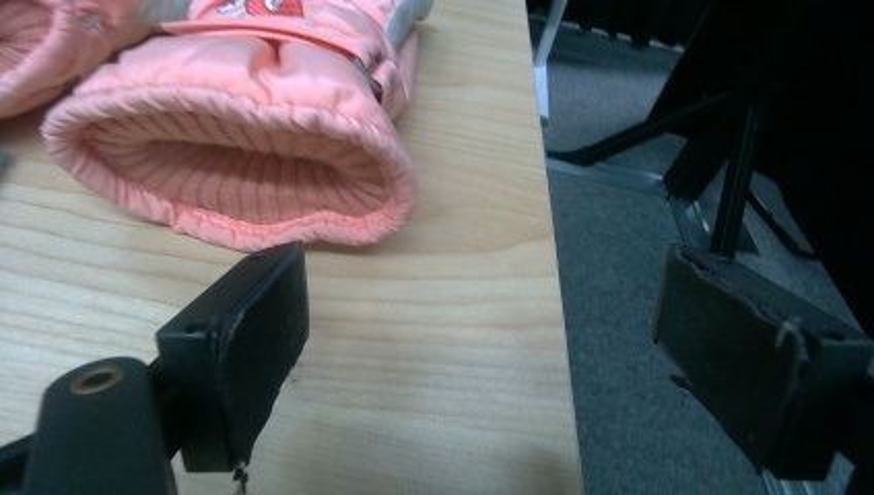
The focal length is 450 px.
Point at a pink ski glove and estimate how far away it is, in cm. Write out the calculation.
Location: (238, 133)
Endpoints: (42, 125), (392, 125)
Size in the image = 392 − 42 = 350 px
Real size ≈ 8.9 cm
Depth = focal length × real size ÷ size in the image = 450 × 8.9 ÷ 350 = 11.4 cm
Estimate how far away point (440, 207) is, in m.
0.173
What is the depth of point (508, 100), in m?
0.237
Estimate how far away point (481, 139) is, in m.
0.208
